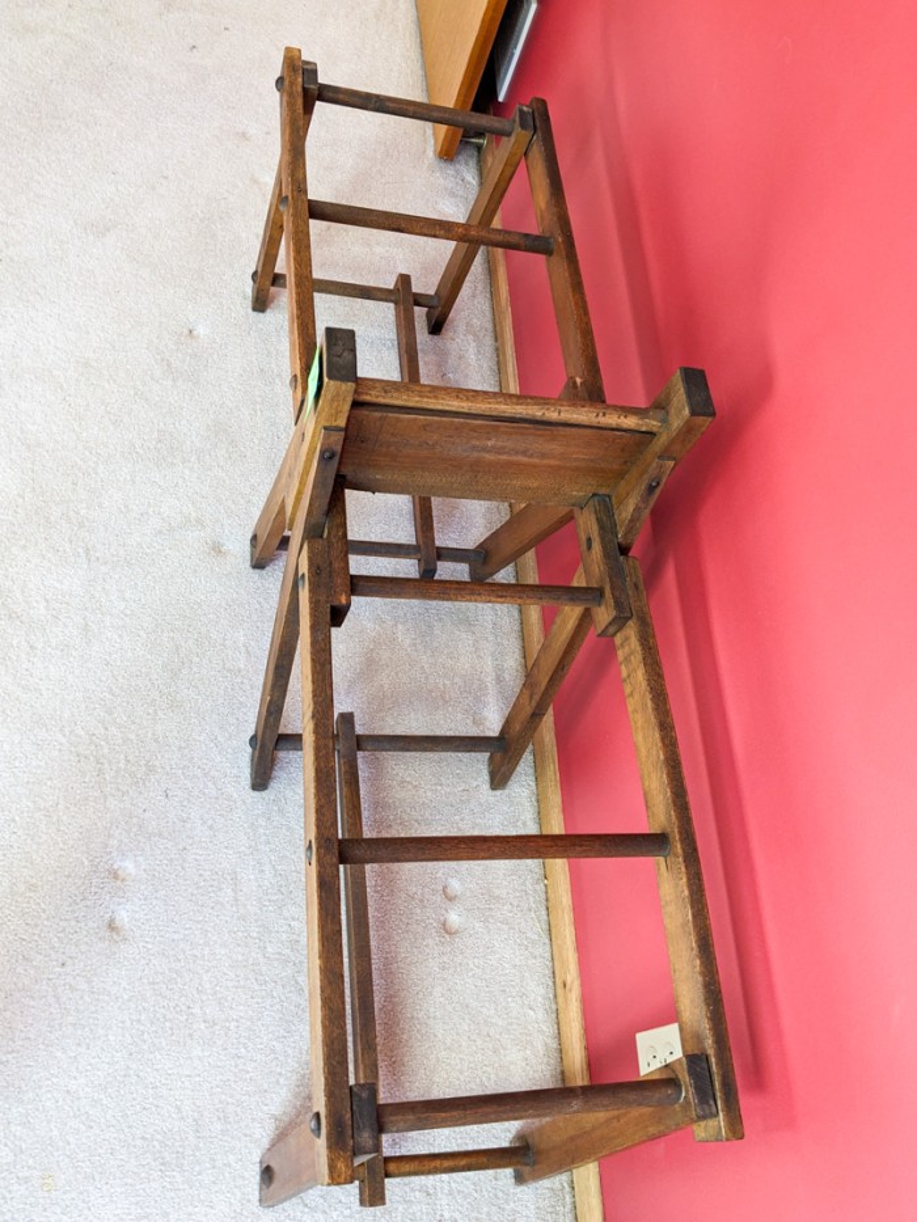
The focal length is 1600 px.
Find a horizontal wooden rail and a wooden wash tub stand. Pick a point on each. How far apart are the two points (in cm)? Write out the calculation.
Horizontal wooden rail: pixel (498, 848), depth: about 185.5 cm
Wooden wash tub stand: pixel (598, 597), depth: about 200.2 cm
Offset in the image plane: about 31.8 cm
Depth offset = 200.2 - 185.5 = 14.7 cm
Straight-line distance = sqrt(offset in the image plane^2 + depth offset^2) = sqrt(31.8^2 + 14.7^2) = 35.0 cm
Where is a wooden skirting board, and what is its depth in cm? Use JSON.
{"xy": [544, 782], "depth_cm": 250.9}
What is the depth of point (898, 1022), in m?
1.663
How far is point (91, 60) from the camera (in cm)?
290.6
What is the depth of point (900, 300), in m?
1.713
